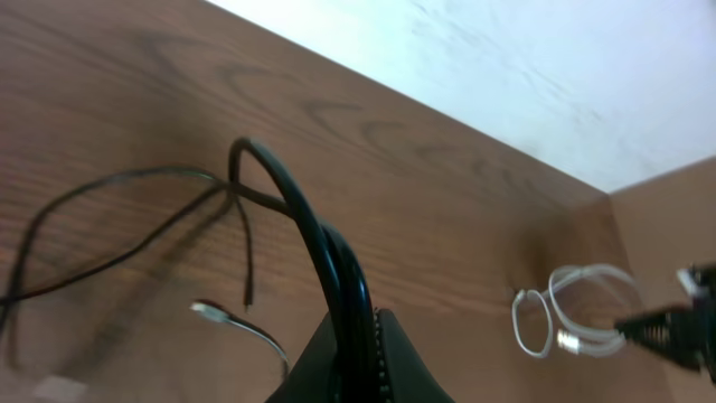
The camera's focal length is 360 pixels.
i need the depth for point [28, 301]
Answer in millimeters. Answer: Somewhere near 266 millimeters.
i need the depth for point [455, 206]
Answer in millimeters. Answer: Somewhere near 590 millimeters.
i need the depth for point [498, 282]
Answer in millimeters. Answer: Somewhere near 582 millimeters.
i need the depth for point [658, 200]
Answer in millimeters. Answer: Somewhere near 878 millimeters.
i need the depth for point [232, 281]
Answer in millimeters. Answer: Somewhere near 352 millimeters.
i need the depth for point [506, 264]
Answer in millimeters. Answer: Somewhere near 611 millimeters.
